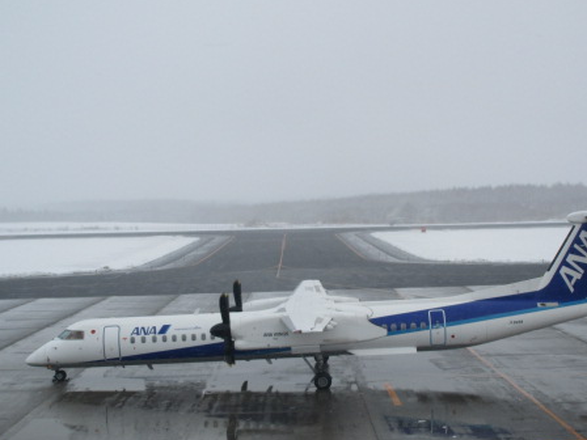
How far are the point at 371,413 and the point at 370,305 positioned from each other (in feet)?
16.7

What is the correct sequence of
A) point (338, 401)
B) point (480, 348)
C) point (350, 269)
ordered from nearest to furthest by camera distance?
point (338, 401) < point (480, 348) < point (350, 269)

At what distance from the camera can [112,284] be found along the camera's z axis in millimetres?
52004

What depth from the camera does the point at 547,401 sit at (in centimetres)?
2135

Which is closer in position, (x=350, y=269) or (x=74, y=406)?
(x=74, y=406)

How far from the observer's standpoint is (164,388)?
24.2 m

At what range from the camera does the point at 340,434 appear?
1890 centimetres

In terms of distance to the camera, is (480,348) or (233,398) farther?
(480,348)

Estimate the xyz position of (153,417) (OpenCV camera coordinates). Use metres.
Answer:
(-4.84, 6.84, 20.88)

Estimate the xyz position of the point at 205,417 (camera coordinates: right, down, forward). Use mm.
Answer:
(-3044, 6794, 20761)

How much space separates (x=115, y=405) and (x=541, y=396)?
15.5 m

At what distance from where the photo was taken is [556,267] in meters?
24.2

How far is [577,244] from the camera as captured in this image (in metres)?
23.8

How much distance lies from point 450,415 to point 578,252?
857 centimetres

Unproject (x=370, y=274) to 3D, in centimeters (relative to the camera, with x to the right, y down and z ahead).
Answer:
(679, 487, 5450)

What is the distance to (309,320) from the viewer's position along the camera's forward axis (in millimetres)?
20661

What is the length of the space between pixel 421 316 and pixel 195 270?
3914 centimetres

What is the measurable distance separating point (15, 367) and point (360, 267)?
122ft

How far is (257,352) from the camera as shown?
77.3 feet

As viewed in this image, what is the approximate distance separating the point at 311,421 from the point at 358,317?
4.88 m

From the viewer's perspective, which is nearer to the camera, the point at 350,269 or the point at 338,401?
the point at 338,401

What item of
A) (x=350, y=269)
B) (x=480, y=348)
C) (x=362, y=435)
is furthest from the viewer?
(x=350, y=269)

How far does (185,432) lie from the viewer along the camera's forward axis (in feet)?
63.5
